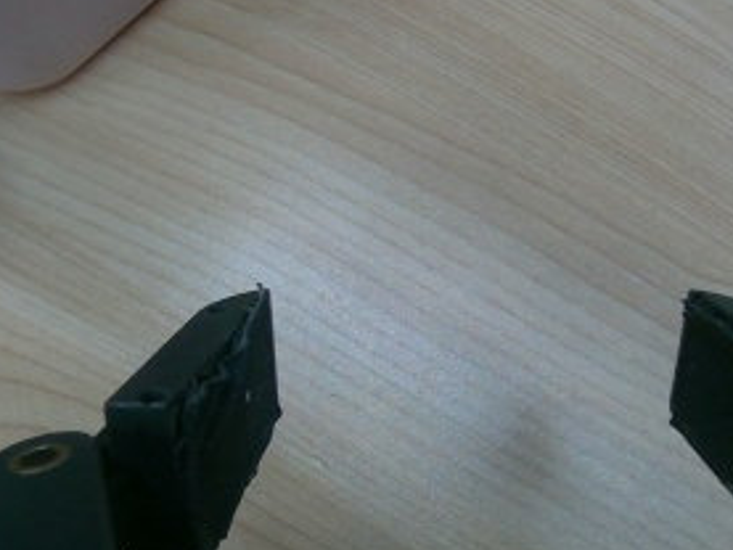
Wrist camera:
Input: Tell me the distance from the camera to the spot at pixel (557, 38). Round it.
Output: Roughly 0.18 metres
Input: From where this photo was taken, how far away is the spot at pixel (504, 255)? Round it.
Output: Roughly 0.15 metres
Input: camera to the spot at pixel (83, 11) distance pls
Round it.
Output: Roughly 0.16 metres
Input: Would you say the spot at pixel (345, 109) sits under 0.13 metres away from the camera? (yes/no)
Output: No
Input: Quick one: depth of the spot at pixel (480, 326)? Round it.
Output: Roughly 0.14 metres
